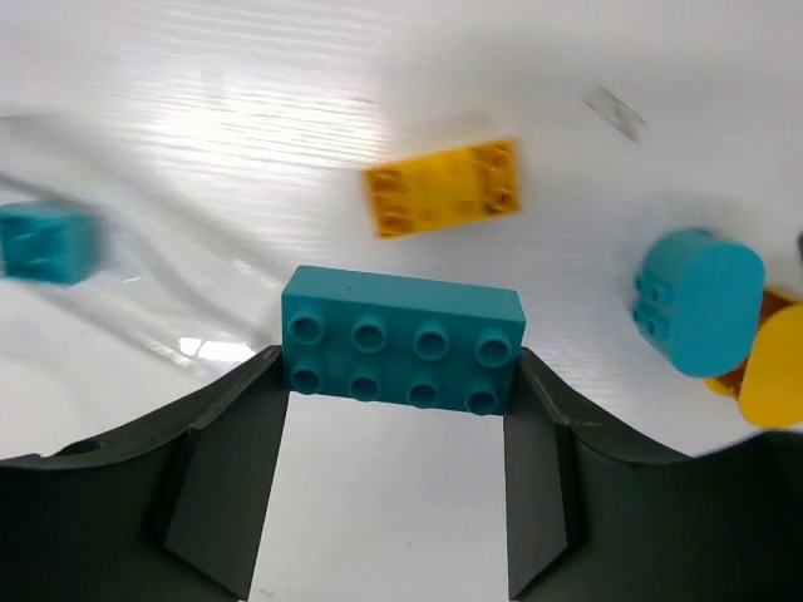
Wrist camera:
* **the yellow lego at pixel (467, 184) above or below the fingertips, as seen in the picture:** above
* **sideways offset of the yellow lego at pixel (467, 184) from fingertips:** right by 3.3 centimeters
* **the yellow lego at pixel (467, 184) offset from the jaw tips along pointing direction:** 8.8 centimeters
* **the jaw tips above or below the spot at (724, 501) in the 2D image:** above
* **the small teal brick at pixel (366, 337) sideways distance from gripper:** left by 0.3 centimeters
